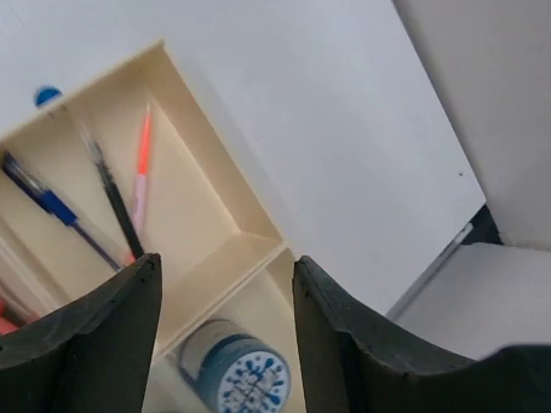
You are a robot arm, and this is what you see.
Quick one: lateral offset from the jaws to the orange pen at pixel (141, 165) (centimetres)?
7.4 cm to the left
Say how far the tool tip is from the blue pen at pixel (46, 202). (in centimetres)
22.3 cm
How much space is there between your fingertips and the black pen at pixel (113, 202) (centimetres)?
22.4 cm
Forward distance along the tool axis, fingertips to the orange pen at pixel (141, 165) (centimetres)?
17.5 cm
